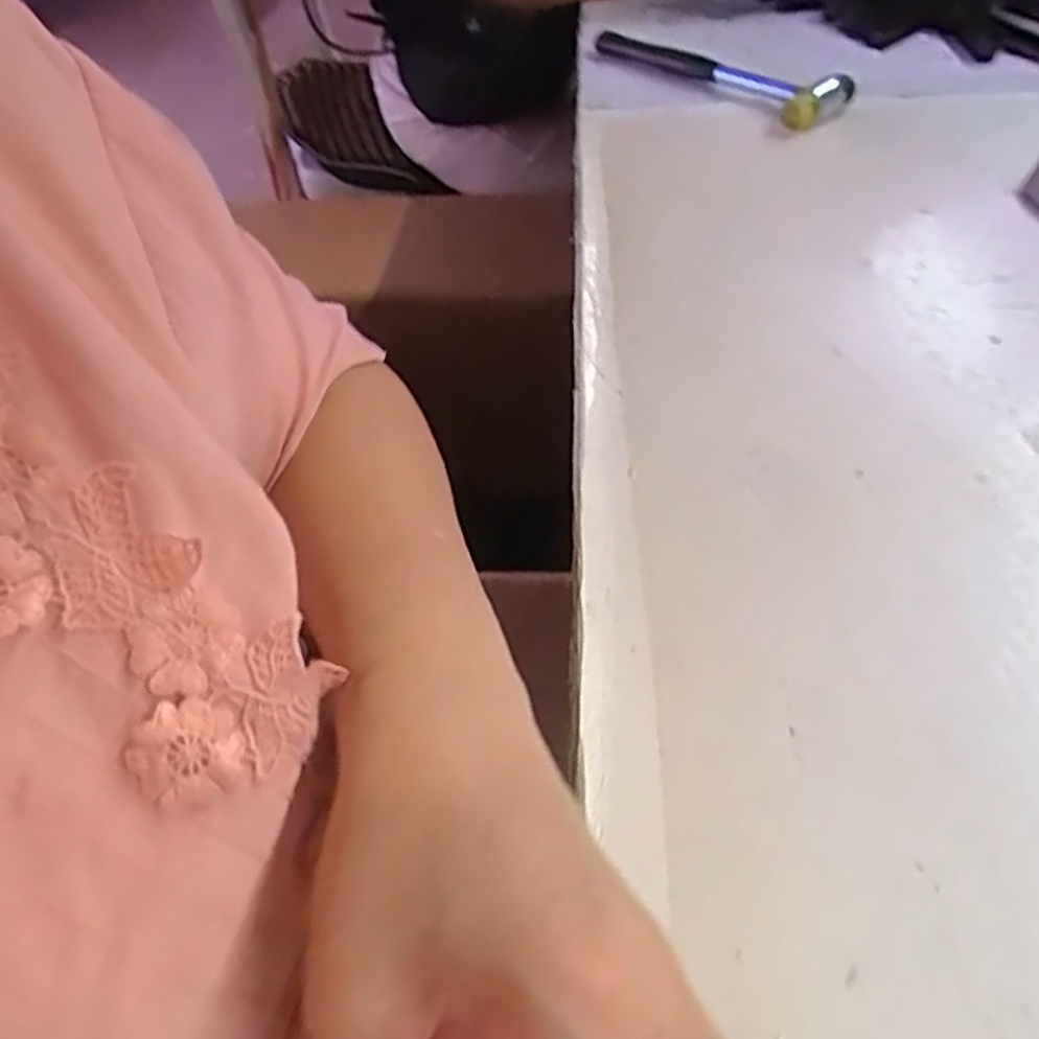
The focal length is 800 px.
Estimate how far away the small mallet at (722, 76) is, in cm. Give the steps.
Edge pixels: (595, 50), (853, 97)
True size ≈ 21.2 cm
Apparent size = √((853 - 595)² + (97 - 50)²) = 262 px
Distance = focal length × true size / apparent size = 800 × 21.2 / 262 = 64.7 cm
